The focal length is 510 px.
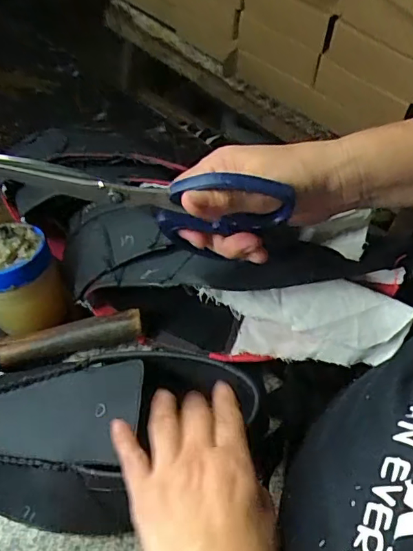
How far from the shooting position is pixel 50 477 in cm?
37.0

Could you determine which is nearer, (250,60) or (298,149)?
(298,149)

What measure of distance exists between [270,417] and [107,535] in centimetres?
16.6

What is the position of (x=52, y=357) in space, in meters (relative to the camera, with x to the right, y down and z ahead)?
(-0.145, 0.077, 0.477)

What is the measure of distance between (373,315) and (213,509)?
0.208 m

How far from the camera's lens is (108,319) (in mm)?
471

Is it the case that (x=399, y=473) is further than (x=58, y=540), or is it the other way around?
(x=58, y=540)

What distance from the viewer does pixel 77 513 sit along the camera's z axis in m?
0.373

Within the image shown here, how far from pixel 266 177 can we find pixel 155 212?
0.075 metres

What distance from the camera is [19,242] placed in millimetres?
450

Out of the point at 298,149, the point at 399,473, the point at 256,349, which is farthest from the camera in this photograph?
the point at 256,349

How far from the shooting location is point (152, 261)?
424 mm

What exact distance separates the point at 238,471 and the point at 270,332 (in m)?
0.176

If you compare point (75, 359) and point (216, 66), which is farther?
point (216, 66)

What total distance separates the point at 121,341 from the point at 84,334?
0.035m

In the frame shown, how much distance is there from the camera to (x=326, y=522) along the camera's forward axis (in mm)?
264

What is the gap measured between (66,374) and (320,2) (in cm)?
80.6

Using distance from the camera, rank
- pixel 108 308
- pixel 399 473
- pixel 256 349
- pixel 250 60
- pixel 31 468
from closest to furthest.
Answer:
pixel 399 473 → pixel 31 468 → pixel 256 349 → pixel 108 308 → pixel 250 60

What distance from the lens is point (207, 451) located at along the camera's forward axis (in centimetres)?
29.7

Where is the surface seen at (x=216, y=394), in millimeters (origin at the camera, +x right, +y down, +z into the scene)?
(7, 84, 349)

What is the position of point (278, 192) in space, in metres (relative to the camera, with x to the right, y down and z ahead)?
(0.044, -0.050, 0.314)

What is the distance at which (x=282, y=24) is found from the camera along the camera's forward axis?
38.64 inches

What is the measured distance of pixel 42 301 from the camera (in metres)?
0.475
